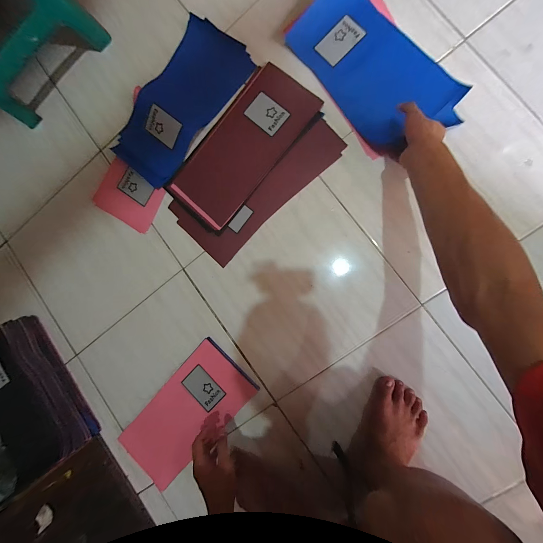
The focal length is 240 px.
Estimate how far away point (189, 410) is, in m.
0.584
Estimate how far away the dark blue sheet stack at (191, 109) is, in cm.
58.7
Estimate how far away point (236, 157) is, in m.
0.564
